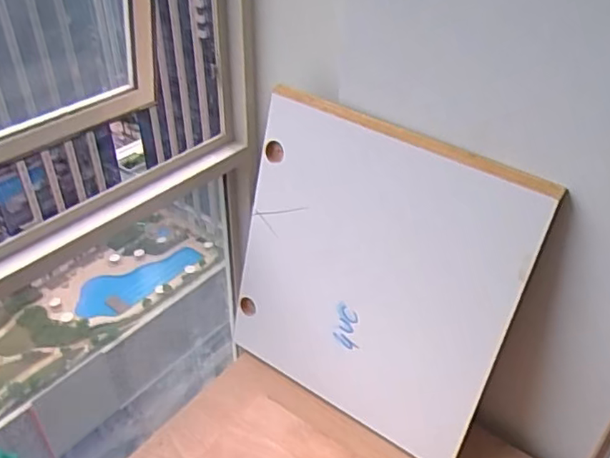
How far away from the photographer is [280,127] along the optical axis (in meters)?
0.880

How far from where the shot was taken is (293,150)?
2.896 ft

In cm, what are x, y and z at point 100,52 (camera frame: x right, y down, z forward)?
(-35.7, -30.8, 102.7)

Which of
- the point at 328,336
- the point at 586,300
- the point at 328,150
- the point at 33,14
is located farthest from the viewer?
the point at 33,14

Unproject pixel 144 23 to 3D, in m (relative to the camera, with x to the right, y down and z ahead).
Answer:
(-0.267, -0.341, 0.972)

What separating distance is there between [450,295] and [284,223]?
0.960ft

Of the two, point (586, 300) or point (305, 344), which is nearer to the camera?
point (586, 300)

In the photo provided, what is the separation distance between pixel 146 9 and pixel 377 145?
0.468 m

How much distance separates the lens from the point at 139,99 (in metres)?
1.099

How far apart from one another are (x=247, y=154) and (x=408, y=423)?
516 mm

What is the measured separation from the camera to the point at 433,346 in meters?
0.803

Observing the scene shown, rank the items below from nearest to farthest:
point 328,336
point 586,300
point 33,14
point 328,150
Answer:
point 586,300 < point 328,150 < point 328,336 < point 33,14

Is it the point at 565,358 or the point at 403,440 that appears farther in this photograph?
the point at 403,440

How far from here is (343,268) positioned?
34.56 inches

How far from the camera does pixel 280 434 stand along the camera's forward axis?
915 millimetres

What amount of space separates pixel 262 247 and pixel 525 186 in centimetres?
45.8

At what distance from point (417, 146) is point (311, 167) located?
0.585 ft

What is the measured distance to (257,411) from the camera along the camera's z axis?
0.951 meters

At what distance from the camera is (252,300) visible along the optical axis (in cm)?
101.6

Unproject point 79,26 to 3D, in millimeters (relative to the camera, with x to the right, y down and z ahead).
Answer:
(-379, -342, 992)

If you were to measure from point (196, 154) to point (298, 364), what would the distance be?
39.8cm

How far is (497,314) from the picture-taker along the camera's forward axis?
0.732 meters
